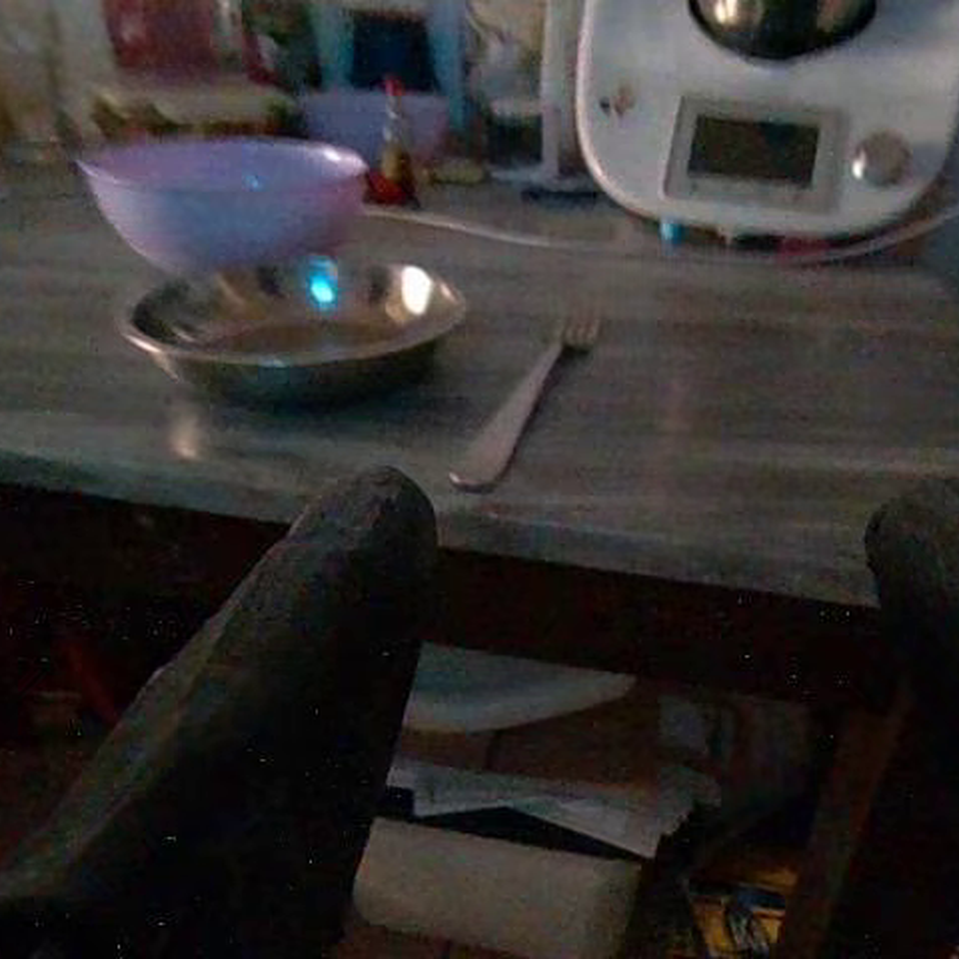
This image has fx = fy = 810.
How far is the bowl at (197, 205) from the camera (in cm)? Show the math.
Actual size ≈ 12.4 cm
Opposite edges: (100, 208), (359, 201)
Apparent size = sqrt((359 - 100)^2 + (208 - 201)^2) = 259 px
Depth = focal length * actual size / apparent size = 810 * 12.4 / 259 = 38.8 cm
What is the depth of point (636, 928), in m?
0.824
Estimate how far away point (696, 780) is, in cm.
71.7
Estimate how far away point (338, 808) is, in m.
0.070
